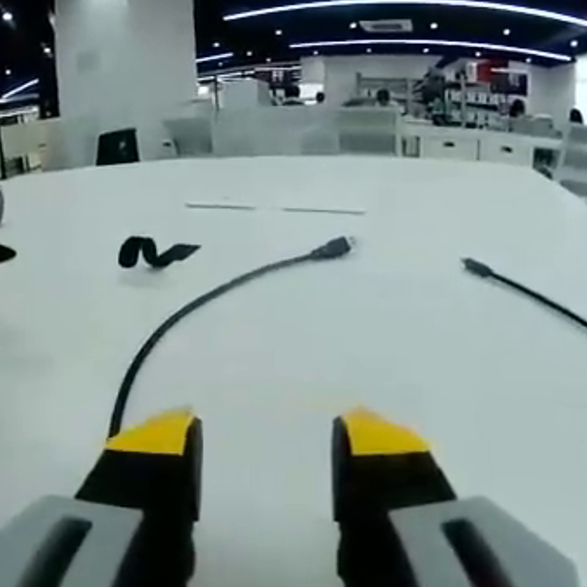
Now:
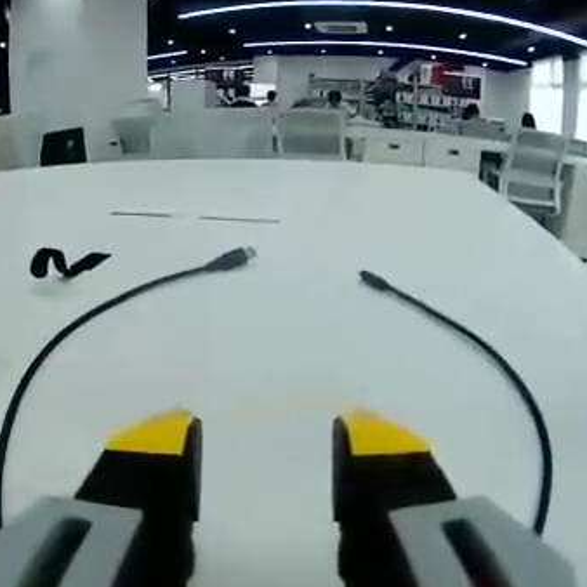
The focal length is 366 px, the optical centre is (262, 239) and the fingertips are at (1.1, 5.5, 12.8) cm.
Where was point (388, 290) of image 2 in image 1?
[491, 277]
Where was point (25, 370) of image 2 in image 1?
[129, 364]
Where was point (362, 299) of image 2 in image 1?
[457, 287]
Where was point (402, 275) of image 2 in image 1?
[496, 263]
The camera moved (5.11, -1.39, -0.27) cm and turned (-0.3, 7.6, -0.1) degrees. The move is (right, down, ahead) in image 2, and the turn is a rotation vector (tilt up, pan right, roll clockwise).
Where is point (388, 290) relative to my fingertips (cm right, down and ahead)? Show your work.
Match in image 1: (491, 277)
Lens distortion: too large to triangulate
Depth ≈ 32.2 cm
Right of the camera ≈ 11.6 cm
Down from the camera ≈ 4.7 cm
From the fingertips = (right, down, depth) − fingertips = (11.6, 4.7, 32.2) − (1.1, 5.5, 12.8) = (10.5, -0.8, 19.4) cm
Would closing now pinch that exact spot? no
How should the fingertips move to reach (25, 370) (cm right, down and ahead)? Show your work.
Match in image 1: (129, 364)
Lens distortion: too large to triangulate
Depth ≈ 21.3 cm
Right of the camera ≈ -17.3 cm
Down from the camera ≈ 9.5 cm
From the fingertips = (right, down, depth) − fingertips = (-17.3, 9.5, 21.3) − (1.1, 5.5, 12.8) = (-18.4, 4.0, 8.5) cm
Would closing now pinch that exact spot? no
